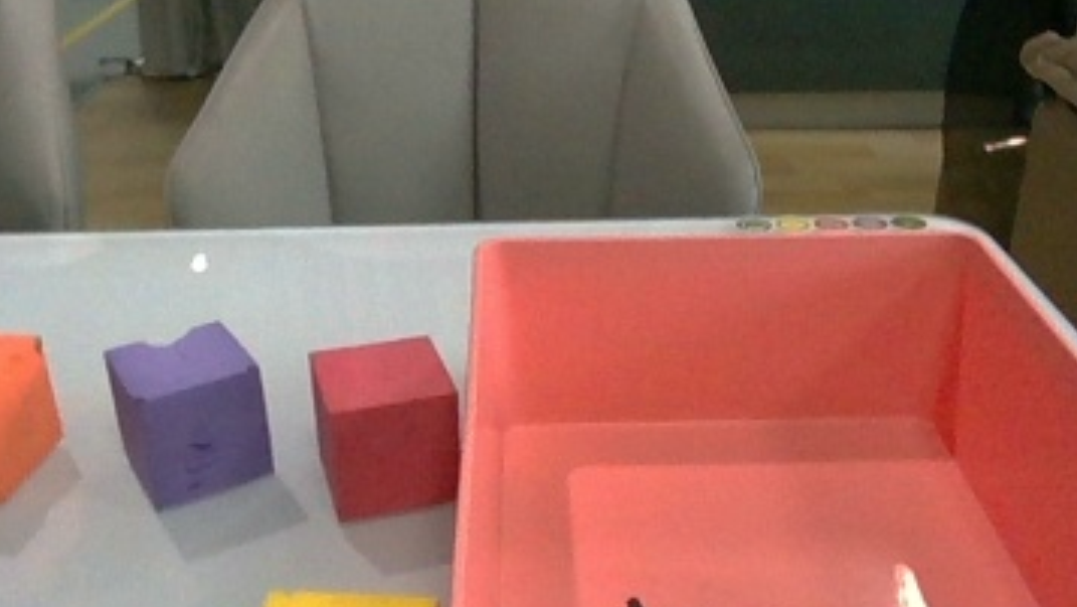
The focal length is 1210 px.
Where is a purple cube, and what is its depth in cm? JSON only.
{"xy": [188, 397], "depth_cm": 54.6}
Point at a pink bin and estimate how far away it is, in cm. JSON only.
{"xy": [840, 448], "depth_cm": 59.8}
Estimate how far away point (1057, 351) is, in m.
0.49
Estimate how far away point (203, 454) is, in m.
0.56
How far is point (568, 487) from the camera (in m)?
0.58
